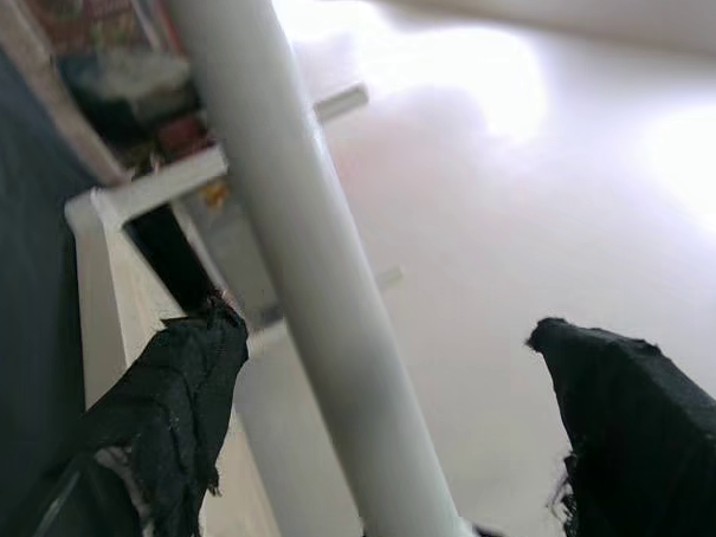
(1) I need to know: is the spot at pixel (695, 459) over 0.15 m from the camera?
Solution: no
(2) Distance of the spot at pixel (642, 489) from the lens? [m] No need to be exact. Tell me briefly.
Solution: 0.07 m from the camera.
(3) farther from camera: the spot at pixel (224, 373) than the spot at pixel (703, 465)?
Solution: yes
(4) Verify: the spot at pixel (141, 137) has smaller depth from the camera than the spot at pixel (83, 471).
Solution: no
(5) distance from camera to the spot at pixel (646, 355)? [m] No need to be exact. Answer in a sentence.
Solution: It's about 0.08 m away.
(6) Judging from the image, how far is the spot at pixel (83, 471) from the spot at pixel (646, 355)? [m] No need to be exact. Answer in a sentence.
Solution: They're about 0.08 m apart.
